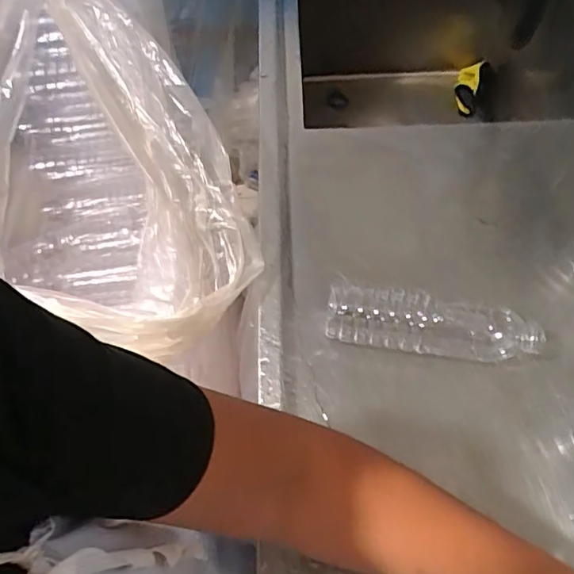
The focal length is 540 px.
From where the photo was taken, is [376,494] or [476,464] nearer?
[376,494]

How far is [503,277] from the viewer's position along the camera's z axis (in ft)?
2.028

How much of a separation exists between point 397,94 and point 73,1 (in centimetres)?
78.3

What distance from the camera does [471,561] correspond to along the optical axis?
0.334 metres

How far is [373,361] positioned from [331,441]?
22.6cm

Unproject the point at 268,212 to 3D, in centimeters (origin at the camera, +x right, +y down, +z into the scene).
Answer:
(-2.1, -8.3, 60.1)

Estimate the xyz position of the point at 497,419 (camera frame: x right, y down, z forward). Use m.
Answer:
(0.193, 0.122, 0.497)

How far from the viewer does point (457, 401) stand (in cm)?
51.8

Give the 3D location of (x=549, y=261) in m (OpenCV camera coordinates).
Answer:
(0.298, -0.029, 0.614)

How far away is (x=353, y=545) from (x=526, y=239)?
0.434m

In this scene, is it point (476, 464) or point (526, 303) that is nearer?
point (476, 464)

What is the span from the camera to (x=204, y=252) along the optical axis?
23.33 inches

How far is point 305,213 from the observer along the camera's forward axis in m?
0.731

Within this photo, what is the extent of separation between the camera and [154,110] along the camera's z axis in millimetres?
610

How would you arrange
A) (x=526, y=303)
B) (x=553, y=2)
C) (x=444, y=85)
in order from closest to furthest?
(x=526, y=303) < (x=553, y=2) < (x=444, y=85)

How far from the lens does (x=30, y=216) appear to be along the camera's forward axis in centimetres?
83.6

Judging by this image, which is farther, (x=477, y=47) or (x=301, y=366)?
(x=477, y=47)

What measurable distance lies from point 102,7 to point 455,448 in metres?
0.598

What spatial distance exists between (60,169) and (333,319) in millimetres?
520

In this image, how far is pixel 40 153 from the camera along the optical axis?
82.7 cm

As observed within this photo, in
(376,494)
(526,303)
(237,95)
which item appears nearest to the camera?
(376,494)

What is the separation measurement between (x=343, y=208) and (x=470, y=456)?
0.362 meters

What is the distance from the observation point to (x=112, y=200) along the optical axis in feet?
2.614
